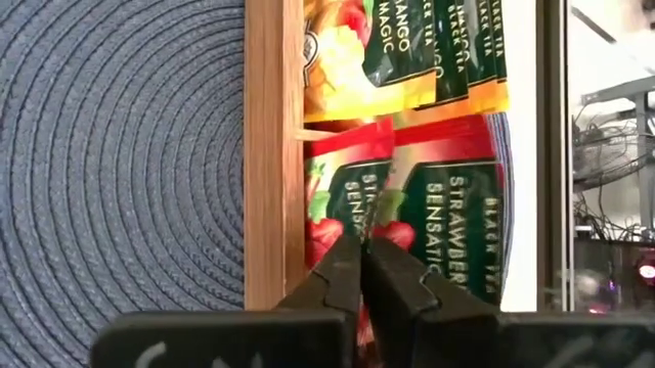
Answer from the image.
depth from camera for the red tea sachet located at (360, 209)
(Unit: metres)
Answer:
0.11 m or so.
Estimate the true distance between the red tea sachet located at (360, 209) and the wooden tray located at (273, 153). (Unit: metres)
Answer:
I'd say 0.04 m.
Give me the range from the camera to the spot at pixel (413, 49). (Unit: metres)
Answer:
Roughly 0.12 m.
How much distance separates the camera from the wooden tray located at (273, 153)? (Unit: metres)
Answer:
About 0.12 m.
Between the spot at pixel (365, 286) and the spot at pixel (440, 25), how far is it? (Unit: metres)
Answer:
Straight line: 0.10 m.
